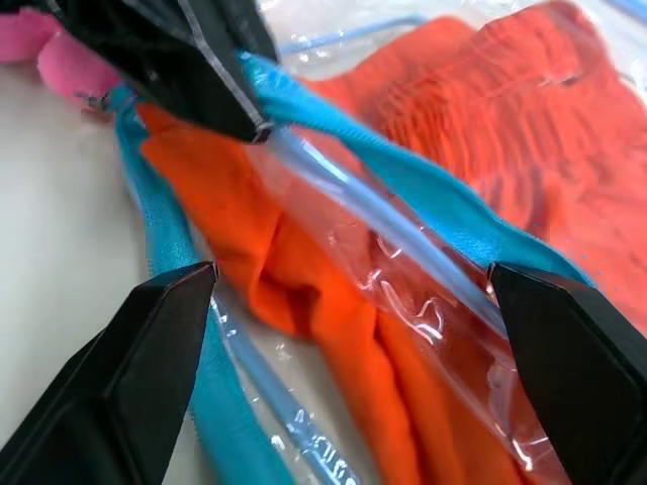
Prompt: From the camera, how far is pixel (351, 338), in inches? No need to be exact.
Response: It's roughly 4 inches from the lens.

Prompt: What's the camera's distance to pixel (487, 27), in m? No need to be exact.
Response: It's roughly 0.17 metres from the lens.

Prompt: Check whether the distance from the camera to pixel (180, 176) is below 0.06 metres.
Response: No.

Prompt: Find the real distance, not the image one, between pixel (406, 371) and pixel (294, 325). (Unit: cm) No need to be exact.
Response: 3 centimetres

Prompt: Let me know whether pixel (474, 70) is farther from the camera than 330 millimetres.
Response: No.

